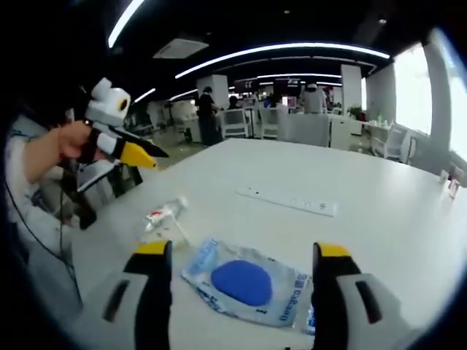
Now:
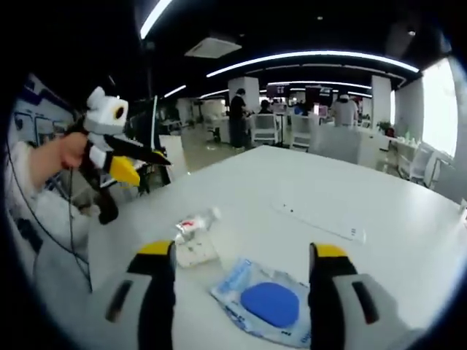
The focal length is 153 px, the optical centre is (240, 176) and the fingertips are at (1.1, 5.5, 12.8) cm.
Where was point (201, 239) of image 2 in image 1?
[168, 225]
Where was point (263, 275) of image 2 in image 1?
[230, 254]
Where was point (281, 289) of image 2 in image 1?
[250, 266]
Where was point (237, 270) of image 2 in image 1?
[204, 251]
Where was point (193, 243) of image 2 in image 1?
[161, 229]
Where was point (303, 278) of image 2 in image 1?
[272, 253]
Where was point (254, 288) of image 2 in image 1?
[223, 267]
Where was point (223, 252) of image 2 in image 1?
[191, 236]
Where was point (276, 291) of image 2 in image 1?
[245, 268]
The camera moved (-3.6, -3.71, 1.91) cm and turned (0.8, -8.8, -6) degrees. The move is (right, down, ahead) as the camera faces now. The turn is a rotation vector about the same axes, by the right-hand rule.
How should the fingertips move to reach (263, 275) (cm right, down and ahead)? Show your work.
Match in image 1: (230, 254)
Lens distortion: too large to triangulate
Depth by eye ≈ 24.3 cm
Right of the camera ≈ 4.4 cm
Down from the camera ≈ 18.8 cm
Offset = (right, down, depth) - fingertips = (4.4, 18.8, 24.3) - (1.1, 5.5, 12.8) = (3.3, 13.3, 11.5) cm
Between the fingers? no
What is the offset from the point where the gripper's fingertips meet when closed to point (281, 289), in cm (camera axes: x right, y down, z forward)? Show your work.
Match in image 1: (250, 266)
Lens distortion: too large to triangulate
Depth by eye ≈ 21.1 cm
Right of the camera ≈ 7.3 cm
Down from the camera ≈ 20.2 cm
Offset = (right, down, depth) - fingertips = (7.3, 20.2, 21.1) - (1.1, 5.5, 12.8) = (6.2, 14.7, 8.3) cm
Between the fingers? no
